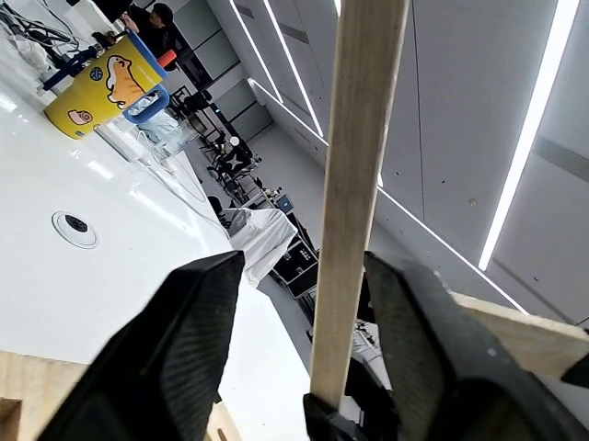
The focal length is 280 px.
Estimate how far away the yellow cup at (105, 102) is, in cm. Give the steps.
Real span: about 20.6 cm
Edge pixels: (68, 134), (156, 61)
Apparent span = sqrt((156 - 68)^2 + (134 - 61)^2) = 114 px
Depth = focal length * real span / apparent span = 280 * 20.6 / 114 = 50.6 cm
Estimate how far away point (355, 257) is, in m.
0.10
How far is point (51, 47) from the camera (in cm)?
62.3
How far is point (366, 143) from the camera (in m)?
0.09
